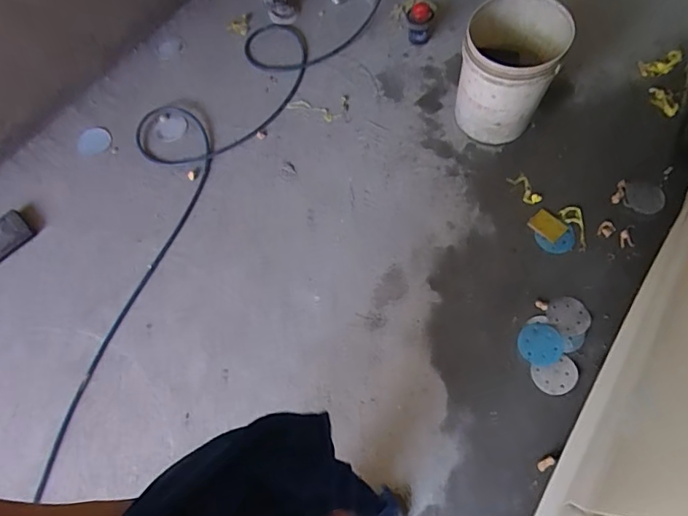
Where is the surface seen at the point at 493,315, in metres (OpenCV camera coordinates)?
(0.434, 0.168, 1.386)

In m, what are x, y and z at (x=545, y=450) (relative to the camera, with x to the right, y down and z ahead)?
(0.514, 0.492, 1.221)

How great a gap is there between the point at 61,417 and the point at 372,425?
820mm

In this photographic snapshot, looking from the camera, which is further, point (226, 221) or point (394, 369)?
point (226, 221)

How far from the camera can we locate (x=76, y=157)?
1.43 meters

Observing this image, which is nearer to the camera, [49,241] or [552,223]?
[49,241]

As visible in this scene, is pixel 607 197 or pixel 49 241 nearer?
pixel 49 241

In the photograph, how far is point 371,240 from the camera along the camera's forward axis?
58.10 inches

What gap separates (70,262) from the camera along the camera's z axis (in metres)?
1.36

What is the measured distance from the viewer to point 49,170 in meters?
1.40

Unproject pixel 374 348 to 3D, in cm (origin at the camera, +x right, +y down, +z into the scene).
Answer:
(8.6, 25.1, 133.3)

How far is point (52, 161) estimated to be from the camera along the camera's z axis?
1.42 metres

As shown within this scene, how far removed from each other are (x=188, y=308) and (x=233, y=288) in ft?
0.45

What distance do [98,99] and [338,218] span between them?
2.640ft

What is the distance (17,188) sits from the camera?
1.37 meters

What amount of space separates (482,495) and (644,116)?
1427mm

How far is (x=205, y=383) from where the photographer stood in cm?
129.7

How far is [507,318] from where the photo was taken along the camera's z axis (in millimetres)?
1380

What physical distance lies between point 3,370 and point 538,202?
164.0cm

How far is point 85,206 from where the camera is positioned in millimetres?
1406

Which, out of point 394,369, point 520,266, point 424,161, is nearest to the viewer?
point 394,369

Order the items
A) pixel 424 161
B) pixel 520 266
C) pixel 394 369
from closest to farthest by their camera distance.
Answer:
pixel 394 369, pixel 520 266, pixel 424 161

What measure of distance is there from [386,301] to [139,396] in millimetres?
723
